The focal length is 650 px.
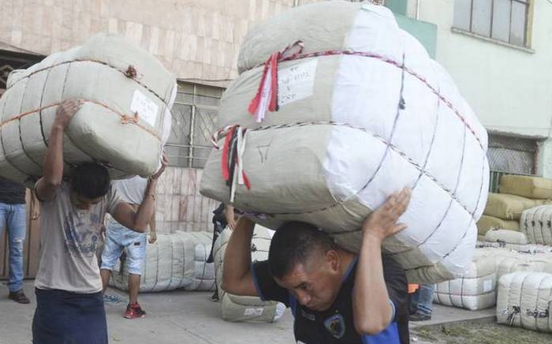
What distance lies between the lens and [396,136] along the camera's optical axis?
214 centimetres

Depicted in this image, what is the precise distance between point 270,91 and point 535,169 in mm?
13962

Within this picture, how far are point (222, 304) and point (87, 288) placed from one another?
3108mm

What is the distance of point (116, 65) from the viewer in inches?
133

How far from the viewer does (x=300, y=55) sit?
7.43 ft

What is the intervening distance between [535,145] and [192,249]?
1012 centimetres

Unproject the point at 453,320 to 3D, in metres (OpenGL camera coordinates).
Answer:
(2.12, -1.77, -7.69)

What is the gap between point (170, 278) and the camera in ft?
25.1

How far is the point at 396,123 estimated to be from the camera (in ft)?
7.03

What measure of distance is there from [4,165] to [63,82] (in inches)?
26.7

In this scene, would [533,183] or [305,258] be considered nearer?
[305,258]

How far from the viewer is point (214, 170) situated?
7.81 ft

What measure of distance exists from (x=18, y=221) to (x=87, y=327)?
333 centimetres

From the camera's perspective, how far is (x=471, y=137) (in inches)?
96.9

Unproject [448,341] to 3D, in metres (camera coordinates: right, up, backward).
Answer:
(1.86, -1.82, -6.97)

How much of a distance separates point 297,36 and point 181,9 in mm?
6267

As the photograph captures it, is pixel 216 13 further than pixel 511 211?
No

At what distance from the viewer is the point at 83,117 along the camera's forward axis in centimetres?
313

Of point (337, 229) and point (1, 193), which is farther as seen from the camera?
point (1, 193)

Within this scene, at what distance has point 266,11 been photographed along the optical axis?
29.2 feet

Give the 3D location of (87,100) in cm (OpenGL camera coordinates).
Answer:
(-93, 35, -321)

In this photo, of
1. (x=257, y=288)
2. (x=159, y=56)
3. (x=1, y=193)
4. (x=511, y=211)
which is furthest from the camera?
(x=511, y=211)

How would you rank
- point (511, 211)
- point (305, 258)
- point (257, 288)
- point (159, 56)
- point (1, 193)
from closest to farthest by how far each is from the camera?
point (305, 258)
point (257, 288)
point (1, 193)
point (159, 56)
point (511, 211)
